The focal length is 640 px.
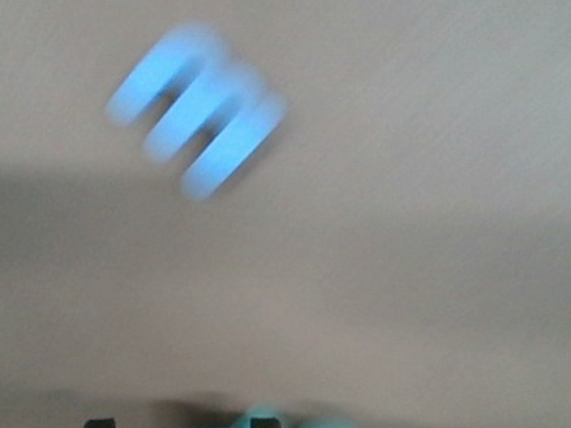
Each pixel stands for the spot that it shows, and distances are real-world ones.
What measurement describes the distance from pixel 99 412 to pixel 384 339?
0.271 ft

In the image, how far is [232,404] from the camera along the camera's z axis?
0.18 m

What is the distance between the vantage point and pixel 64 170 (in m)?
0.17

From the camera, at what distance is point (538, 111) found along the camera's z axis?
0.565ft

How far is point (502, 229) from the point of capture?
6.88 inches

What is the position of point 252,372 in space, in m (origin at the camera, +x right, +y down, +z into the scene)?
(-0.009, 0.044, 0.176)

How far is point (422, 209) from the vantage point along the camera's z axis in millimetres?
174

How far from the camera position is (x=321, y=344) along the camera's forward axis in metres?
0.18

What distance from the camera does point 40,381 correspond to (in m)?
0.17

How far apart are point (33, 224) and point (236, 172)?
5.8cm

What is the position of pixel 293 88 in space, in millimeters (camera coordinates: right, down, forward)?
(2, -33, 170)

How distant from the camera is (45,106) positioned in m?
0.17

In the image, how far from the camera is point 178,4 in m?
0.17

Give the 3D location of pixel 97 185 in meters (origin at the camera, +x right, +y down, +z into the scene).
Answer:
(-0.052, -0.008, 0.171)

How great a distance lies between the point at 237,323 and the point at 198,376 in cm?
1.9

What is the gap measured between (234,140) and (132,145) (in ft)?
0.10

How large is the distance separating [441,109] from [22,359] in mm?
135

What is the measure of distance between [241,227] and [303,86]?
4.1 centimetres
